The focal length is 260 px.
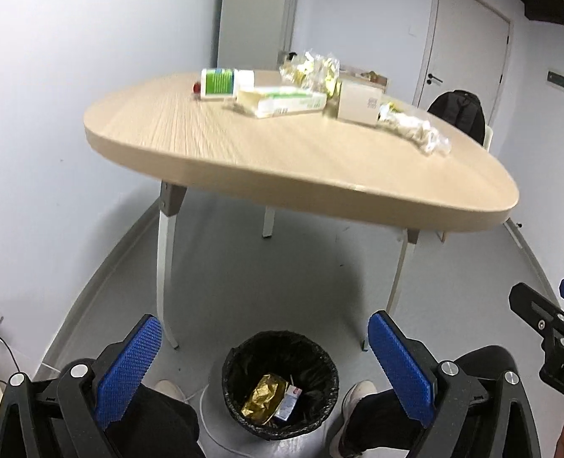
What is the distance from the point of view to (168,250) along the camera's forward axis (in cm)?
50.5

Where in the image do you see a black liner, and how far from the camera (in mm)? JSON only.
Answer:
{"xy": [280, 384], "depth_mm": 618}

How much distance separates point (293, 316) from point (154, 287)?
1.759 feet

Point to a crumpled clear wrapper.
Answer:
(417, 128)

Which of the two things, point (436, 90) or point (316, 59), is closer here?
point (316, 59)

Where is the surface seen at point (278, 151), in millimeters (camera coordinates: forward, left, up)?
(168, 2, 52)

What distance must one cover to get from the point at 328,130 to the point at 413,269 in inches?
45.51

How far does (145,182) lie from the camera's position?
1.067m

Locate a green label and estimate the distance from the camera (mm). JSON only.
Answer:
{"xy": [224, 81], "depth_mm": 271}

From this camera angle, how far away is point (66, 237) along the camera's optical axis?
2.018 ft

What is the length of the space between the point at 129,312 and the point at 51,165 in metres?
0.571

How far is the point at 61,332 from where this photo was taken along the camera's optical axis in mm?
580

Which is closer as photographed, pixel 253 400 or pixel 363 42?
pixel 253 400

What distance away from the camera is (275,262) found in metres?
1.078

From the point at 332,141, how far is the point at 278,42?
4.743 ft

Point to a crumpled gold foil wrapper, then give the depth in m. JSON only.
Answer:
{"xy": [264, 399], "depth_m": 0.588}

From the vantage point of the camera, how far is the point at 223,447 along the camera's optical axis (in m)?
0.496

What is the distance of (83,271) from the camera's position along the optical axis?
2.354ft

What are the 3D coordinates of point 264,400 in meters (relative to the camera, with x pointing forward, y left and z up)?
(0.585, 0.041, -0.463)

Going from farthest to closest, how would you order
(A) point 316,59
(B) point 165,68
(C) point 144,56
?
1. (B) point 165,68
2. (C) point 144,56
3. (A) point 316,59

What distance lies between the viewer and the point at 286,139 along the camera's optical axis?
0.189m

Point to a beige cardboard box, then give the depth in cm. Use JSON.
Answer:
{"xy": [360, 101], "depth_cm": 25.2}
